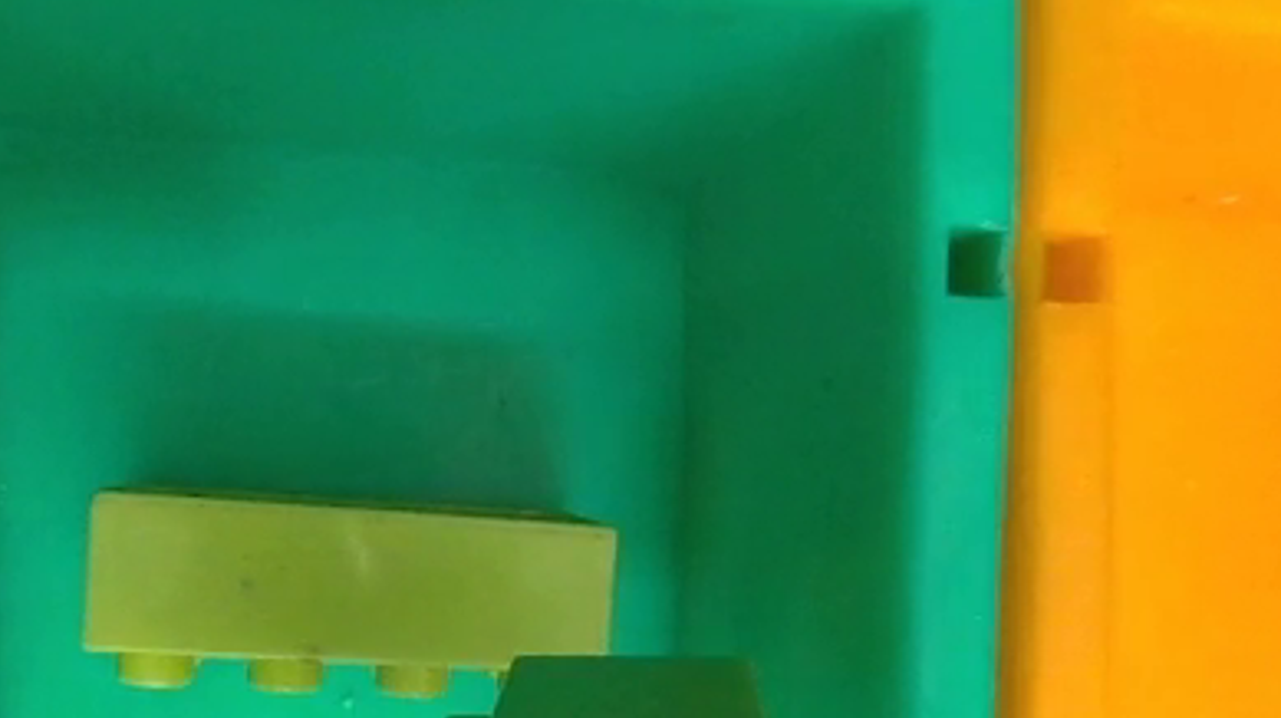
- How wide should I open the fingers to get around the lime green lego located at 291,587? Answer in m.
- About 0.019 metres, judging by the image.
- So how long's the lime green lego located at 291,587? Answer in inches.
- Best guess, 2.4 inches.
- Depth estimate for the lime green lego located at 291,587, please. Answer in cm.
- Roughly 15.4 centimetres from the viewpoint.
